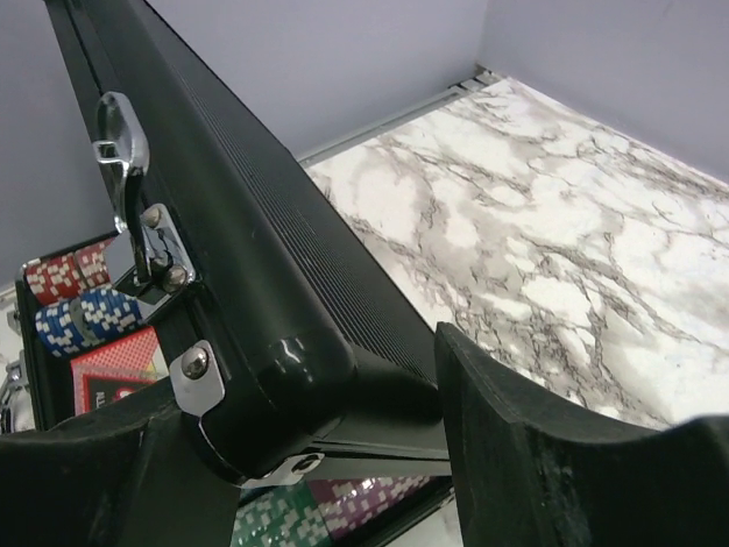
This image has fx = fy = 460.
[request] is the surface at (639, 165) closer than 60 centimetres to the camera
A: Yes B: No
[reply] A
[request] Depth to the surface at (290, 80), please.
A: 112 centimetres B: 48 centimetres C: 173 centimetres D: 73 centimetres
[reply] B
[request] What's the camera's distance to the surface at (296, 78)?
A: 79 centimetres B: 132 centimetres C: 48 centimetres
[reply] C
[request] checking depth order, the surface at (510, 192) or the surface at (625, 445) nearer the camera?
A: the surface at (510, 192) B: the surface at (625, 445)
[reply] B
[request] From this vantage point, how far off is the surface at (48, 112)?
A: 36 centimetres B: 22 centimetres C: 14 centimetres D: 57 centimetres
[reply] A
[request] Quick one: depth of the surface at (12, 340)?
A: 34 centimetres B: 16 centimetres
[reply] A
